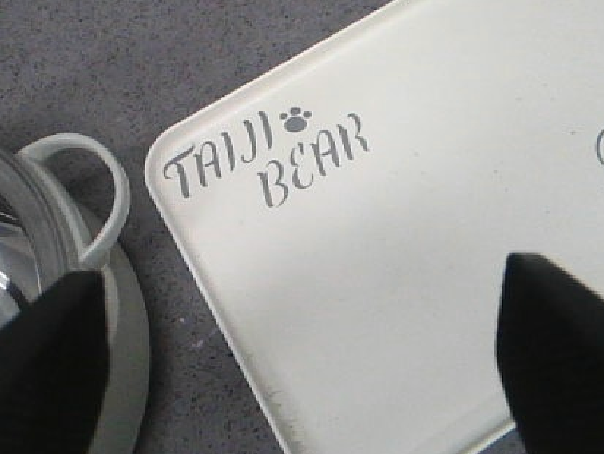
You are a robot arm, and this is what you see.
Projected onto the approach axis, the distance from the fingertips to the large cream rectangular plastic tray comes to 29.2 cm.
With respect to the gripper tips, the lateral displacement of the large cream rectangular plastic tray is 3.5 cm right.
